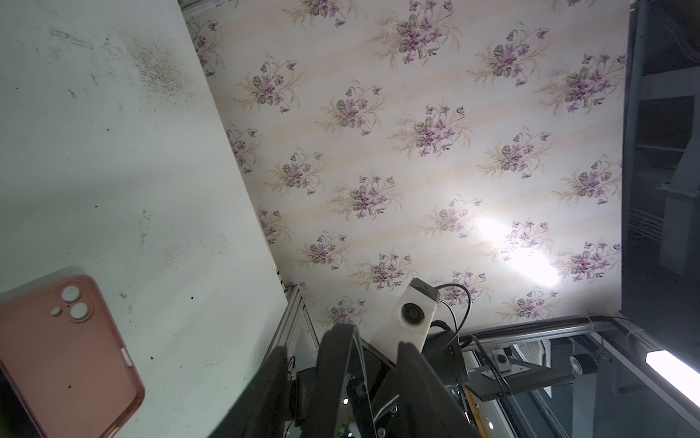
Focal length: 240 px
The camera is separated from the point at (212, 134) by 52 centimeters.
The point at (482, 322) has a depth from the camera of 79 centimeters.
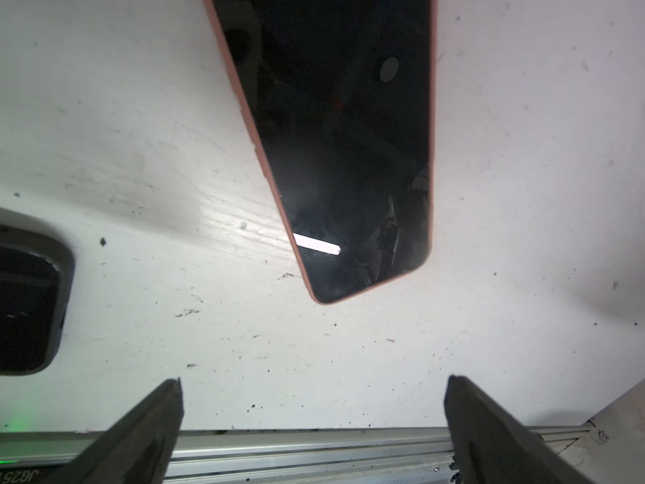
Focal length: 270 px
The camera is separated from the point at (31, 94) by 8 centimeters.
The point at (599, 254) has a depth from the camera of 23 centimeters.
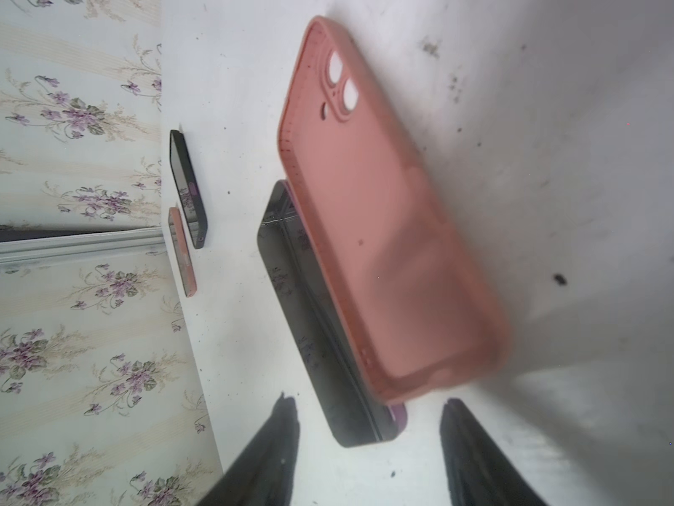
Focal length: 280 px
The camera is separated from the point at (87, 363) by 67 centimeters.
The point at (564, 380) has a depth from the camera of 7 centimeters.
